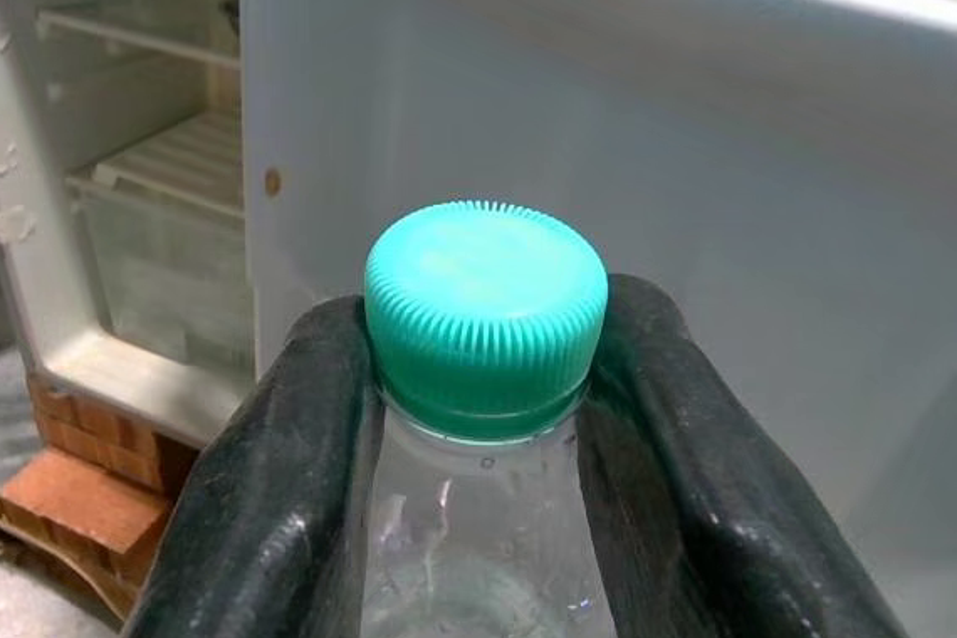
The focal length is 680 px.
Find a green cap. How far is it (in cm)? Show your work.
Pixel: (484, 292)
Edge pixels: (368, 321), (601, 321)
Size in pixels = 601 - 368 = 233 px
Actual size ≈ 2.7 cm
Distance from the camera = focal length × actual size / size in pixels = 680 × 2.7 / 233 = 7.9 cm
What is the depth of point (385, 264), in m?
0.081
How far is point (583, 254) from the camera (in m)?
0.082
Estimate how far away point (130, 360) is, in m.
0.826
